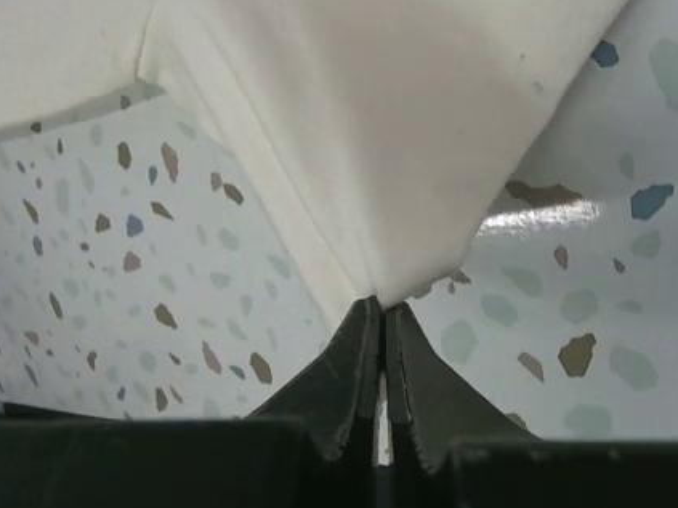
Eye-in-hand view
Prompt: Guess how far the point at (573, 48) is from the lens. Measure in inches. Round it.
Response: 7 inches.

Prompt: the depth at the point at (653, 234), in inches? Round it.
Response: 8 inches.

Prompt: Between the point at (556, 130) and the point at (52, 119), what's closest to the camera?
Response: The point at (556, 130).

